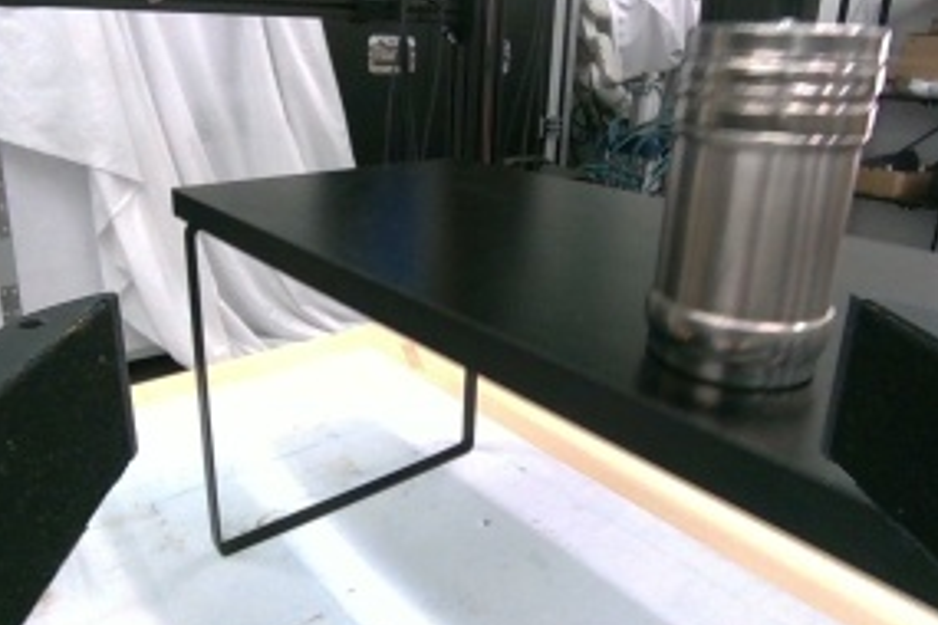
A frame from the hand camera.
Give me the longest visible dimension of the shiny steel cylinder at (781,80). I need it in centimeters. At its longest, the shiny steel cylinder at (781,80) measures roughly 7.6 centimeters.
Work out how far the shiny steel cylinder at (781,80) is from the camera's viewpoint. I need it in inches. Relative to the camera, the shiny steel cylinder at (781,80) sits at a depth of 5.6 inches.
